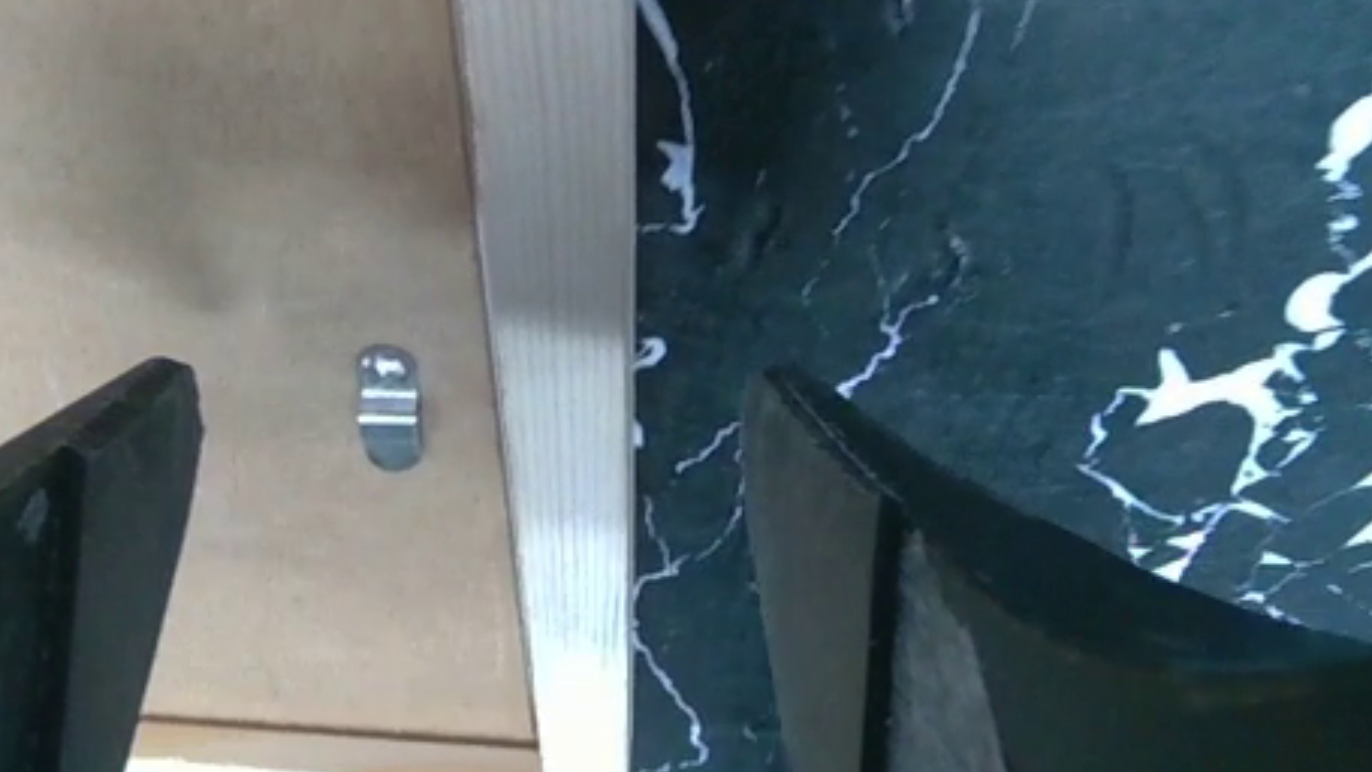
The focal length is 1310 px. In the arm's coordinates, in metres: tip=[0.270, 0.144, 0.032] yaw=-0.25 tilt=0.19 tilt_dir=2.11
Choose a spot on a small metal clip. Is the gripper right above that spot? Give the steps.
Small metal clip: at (390, 372)
Where the gripper would land: (477, 311)
Gap right in the image: about -0.011 m
Gap up in the image: about -0.012 m
Image right, in the arm's axes = (cos(yaw), sin(yaw)) = (cos(-0.25), sin(-0.25)) = (0.969, -0.247)
Image up, in the arm's axes = (-sin(yaw), cos(yaw)) = (0.247, 0.969)
Move = gap right * image right + gap up * image up = -0.011 * (0.969, -0.247) + (-0.012) * (0.247, 0.969) = (-0.014, -0.009) m
Target = tip + move = (0.270, 0.144) + (-0.014, -0.009) = (0.256, 0.135) m
Length of the move = sqrt((-0.014)^2 + (-0.009)^2) = 0.017 m
Lined up (within 0.02 m)? 0.017 < 0.02, so yes
